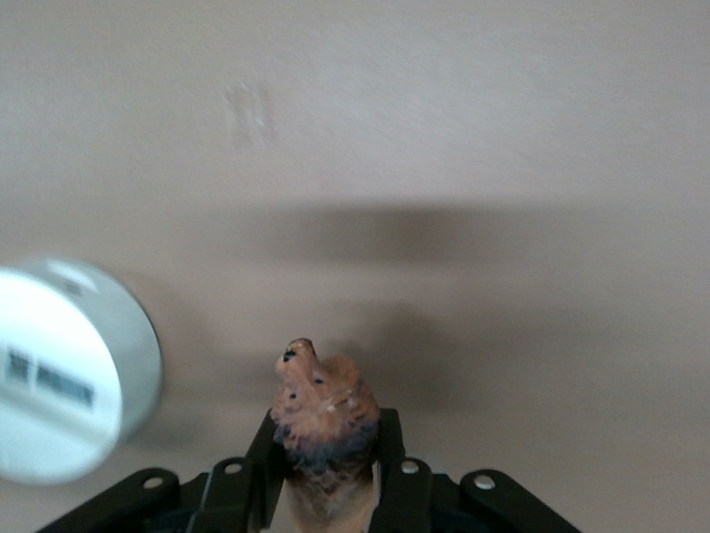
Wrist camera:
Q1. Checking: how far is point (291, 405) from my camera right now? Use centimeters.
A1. 13.4 cm

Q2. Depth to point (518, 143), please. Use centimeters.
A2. 19.8 cm

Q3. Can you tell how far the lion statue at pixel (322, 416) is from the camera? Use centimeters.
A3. 12.8 cm

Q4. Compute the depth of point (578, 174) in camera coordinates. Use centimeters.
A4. 19.8 cm

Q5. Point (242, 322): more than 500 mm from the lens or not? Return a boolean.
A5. false

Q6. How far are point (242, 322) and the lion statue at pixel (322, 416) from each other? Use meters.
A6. 0.122 m

